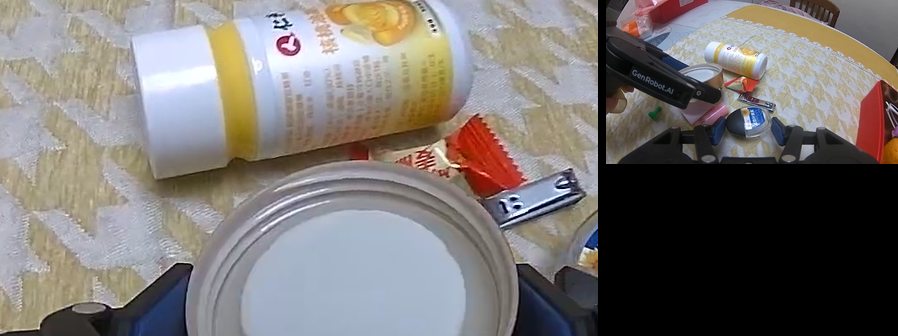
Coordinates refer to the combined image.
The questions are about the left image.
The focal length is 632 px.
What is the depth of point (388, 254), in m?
0.145
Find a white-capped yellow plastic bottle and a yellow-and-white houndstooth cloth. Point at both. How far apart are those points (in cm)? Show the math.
White-capped yellow plastic bottle: pixel (300, 82), depth ≈ 18.2 cm
Yellow-and-white houndstooth cloth: pixel (22, 36), depth ≈ 21.9 cm
Gap across the image ≈ 11.5 cm
Depth gap = 21.9 - 18.2 = 3.7 cm
Straight-line distance = √(gap across the image² + depth gap²) = √(11.5² + 3.7²) = 12.1 cm
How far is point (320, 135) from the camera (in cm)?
19.4
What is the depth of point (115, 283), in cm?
17.7
